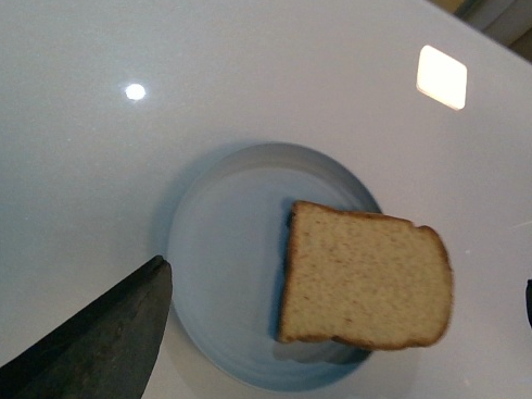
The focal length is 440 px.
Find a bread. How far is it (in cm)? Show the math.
Pixel: (363, 277)
Opposite edges: (286, 270), (453, 289)
Size in the image = √((453 − 286)² + (289 − 270)²) = 168 px
Actual size ≈ 14.3 cm
Depth = focal length × actual size ÷ size in the image = 440 × 14.3 ÷ 168 = 37.5 cm
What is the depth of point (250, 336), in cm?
32.9
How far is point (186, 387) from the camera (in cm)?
29.9
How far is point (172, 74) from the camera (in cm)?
39.0
